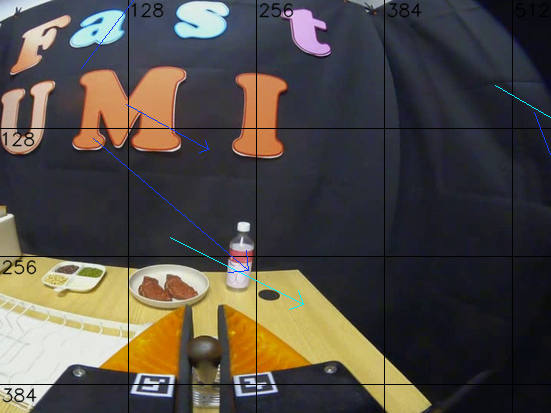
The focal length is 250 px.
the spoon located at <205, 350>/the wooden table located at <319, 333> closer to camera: The spoon.
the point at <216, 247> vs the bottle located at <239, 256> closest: The bottle located at <239, 256>.
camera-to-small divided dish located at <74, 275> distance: 428 millimeters.
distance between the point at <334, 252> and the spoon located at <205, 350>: 774 millimeters.
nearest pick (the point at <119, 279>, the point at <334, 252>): The point at <119, 279>.
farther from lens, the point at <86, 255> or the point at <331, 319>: The point at <86, 255>.
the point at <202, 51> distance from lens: 603 millimeters.
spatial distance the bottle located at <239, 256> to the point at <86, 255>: 482 millimeters.
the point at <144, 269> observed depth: 531 millimeters.
